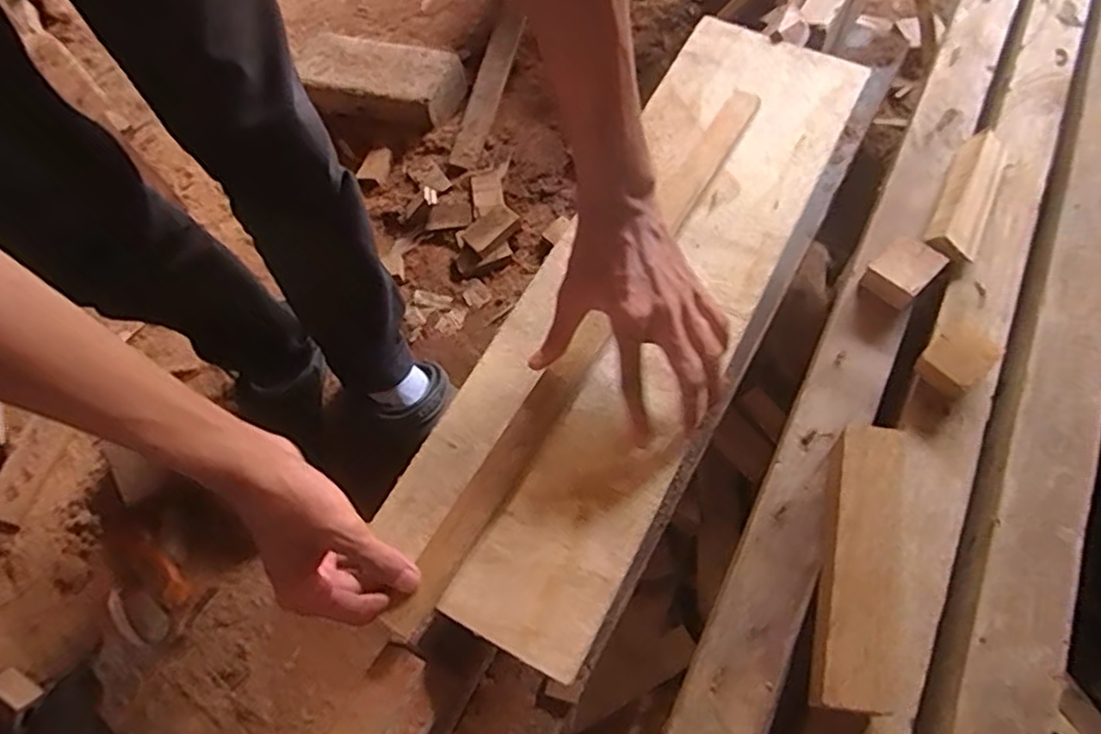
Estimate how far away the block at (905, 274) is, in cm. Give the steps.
Opposite edges: (929, 245), (877, 298)
True span ≈ 5.7 cm
Span in pixels = √((929 - 877)² + (298 - 245)²) = 74 px
Focal length ≈ 690 px
Depth = focal length · true span / span in pixels = 690 · 5.7 / 74 = 53.1 cm
